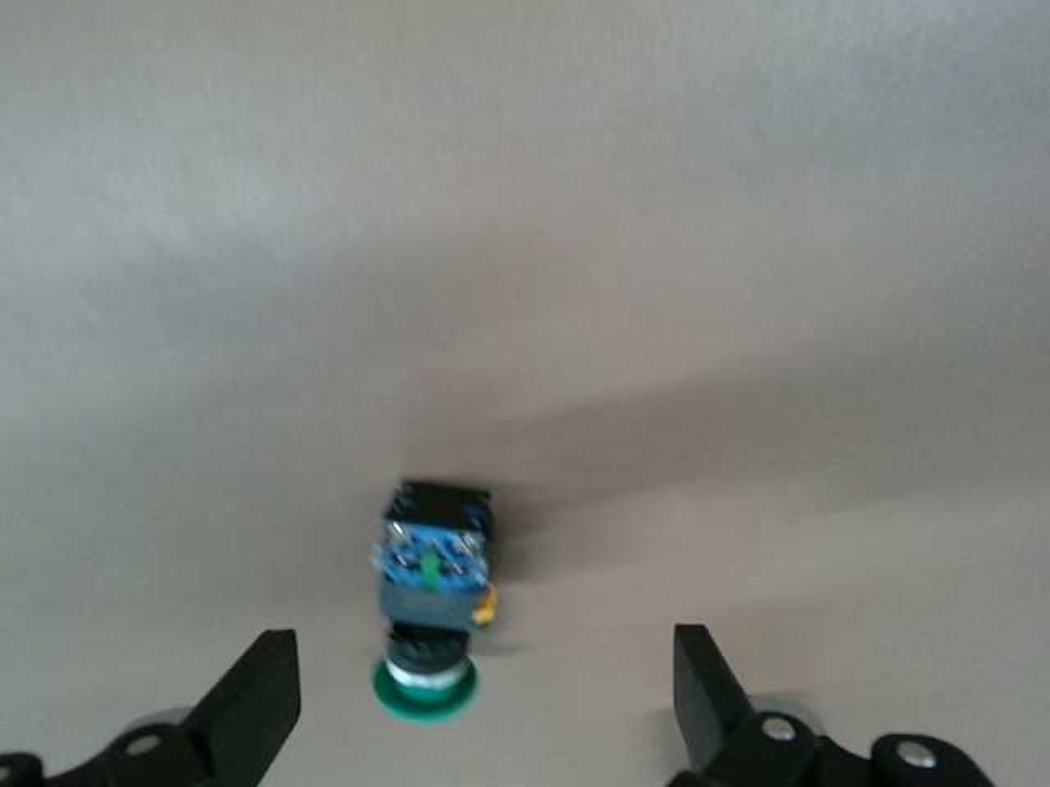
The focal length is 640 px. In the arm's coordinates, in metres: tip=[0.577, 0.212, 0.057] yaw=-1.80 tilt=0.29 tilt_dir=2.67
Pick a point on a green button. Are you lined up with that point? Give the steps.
Green button: at (429, 610)
Spot straight below the gripper: (514, 507)
Error right in the image ≈ -0.027 m
Error up in the image ≈ -0.023 m
Image right, in the arm's axes = (cos(yaw), sin(yaw)) = (cos(-1.80), sin(-1.80)) = (-0.227, -0.974)
Image up, in the arm's axes = (-sin(yaw), cos(yaw)) = (0.974, -0.227)
Move = error right * image right + error up * image up = -0.027 * (-0.227, -0.974) + (-0.023) * (0.974, -0.227) = (-0.016, 0.032) m
Goal = tip + move = (0.577, 0.212) + (-0.016, 0.032) = (0.561, 0.244) m
Distance to move = sqrt((-0.016)^2 + 0.032^2) = 0.036 m
Lined up (within 0.02 m)? 0.036 >= 0.02, so no
